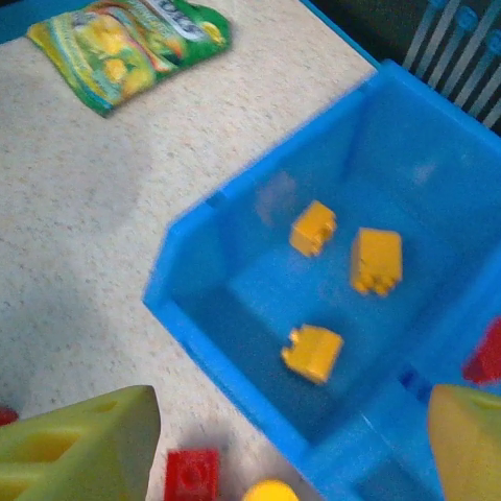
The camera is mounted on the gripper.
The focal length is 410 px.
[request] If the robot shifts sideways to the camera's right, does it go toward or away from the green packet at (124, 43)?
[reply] away from
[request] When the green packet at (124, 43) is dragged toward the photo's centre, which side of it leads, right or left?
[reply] right
